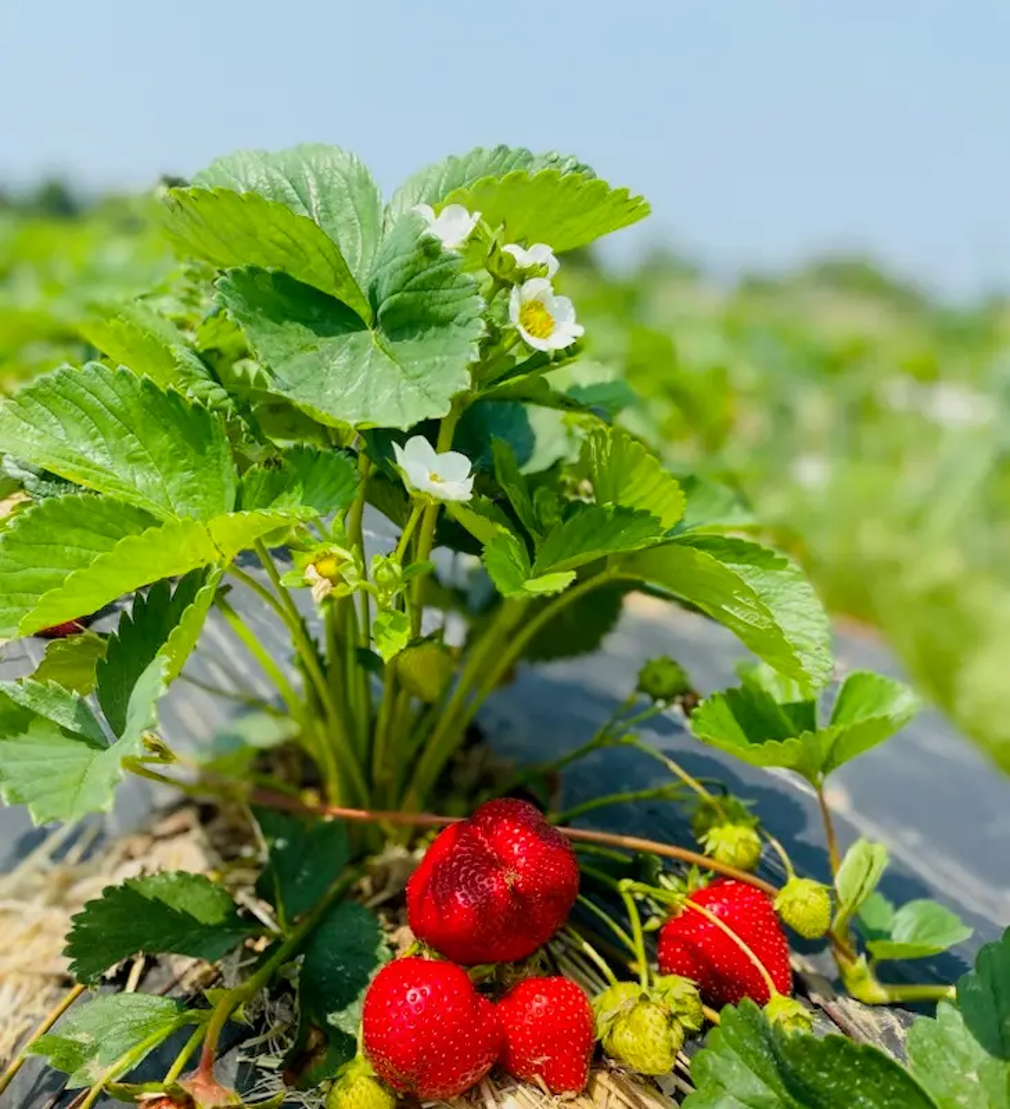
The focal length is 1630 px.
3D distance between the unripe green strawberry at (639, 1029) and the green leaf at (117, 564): 16.2cm
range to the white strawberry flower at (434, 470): 37.2cm
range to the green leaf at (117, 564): 35.4cm
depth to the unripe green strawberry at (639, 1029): 38.3cm
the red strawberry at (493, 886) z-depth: 39.7cm
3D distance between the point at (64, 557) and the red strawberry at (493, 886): 12.9cm
